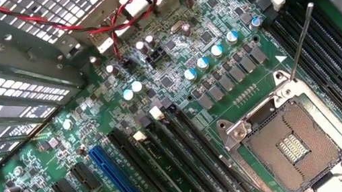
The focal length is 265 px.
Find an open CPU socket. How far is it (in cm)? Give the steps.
Position in the image: (293, 146)
Opposite edges: (270, 173), (334, 115)
Span in the image = √((334 - 270)² + (173 - 115)²) = 86 px
True span ≈ 6.4 cm
Distance from the camera = focal length · true span / span in the image = 265 · 6.4 / 86 = 19.7 cm
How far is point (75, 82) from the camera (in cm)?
20.1
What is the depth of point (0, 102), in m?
0.149
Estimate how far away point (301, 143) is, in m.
0.198
